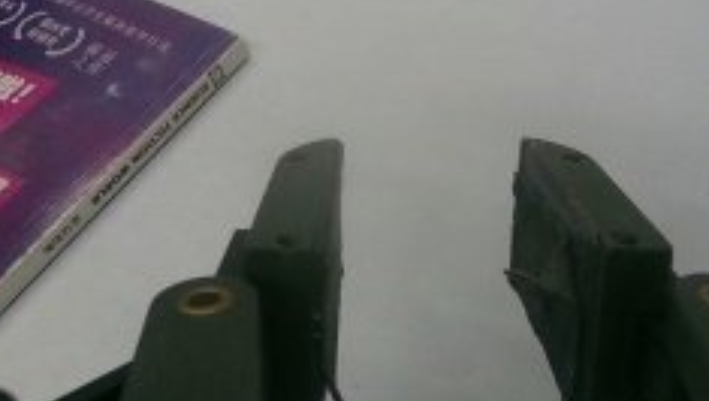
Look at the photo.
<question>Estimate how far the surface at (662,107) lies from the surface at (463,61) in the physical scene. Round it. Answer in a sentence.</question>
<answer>The surface at (463,61) and the surface at (662,107) are 2 inches apart.</answer>
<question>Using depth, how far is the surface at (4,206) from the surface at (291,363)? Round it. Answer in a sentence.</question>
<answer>The estimated distance from the surface at (291,363) to the surface at (4,206) is 5 inches.</answer>
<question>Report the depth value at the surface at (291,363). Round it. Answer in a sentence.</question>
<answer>In this image, the depth of the surface at (291,363) is roughly 3 inches.</answer>
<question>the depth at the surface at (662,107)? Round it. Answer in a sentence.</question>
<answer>Seen from the camera, the surface at (662,107) lies at a depth of 6 inches.</answer>
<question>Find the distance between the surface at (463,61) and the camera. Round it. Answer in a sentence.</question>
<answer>The distance from the camera to the surface at (463,61) comes out to 7 inches.</answer>
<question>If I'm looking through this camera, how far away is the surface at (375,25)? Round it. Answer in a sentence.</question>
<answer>Along the camera's viewing axis, the surface at (375,25) is 8 inches out.</answer>
